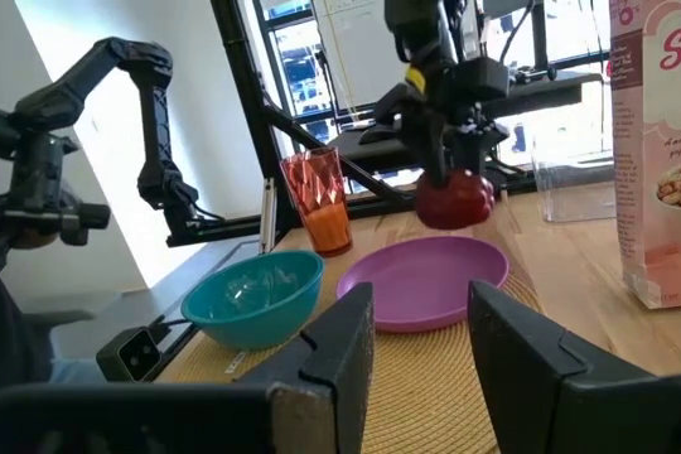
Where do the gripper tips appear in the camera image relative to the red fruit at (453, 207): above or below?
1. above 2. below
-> 2.
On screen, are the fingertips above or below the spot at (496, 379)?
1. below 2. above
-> 2.
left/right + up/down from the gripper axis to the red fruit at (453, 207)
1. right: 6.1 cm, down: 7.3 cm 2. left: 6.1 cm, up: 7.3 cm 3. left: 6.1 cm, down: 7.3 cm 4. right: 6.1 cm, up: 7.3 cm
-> 1.
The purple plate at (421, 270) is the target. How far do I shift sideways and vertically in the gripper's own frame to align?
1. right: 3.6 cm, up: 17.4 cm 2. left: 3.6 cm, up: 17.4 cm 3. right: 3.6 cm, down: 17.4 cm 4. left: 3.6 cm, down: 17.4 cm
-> 3.
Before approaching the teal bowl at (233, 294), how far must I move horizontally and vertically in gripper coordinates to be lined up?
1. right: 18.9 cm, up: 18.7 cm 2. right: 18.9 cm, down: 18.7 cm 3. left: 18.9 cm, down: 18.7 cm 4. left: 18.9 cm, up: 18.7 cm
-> 3.
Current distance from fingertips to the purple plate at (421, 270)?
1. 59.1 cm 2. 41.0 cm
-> 2.
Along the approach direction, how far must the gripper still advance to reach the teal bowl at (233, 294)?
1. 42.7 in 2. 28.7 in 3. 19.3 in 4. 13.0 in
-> 4.
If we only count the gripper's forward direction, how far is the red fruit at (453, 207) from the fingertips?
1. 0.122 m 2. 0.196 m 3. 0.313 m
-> 3.
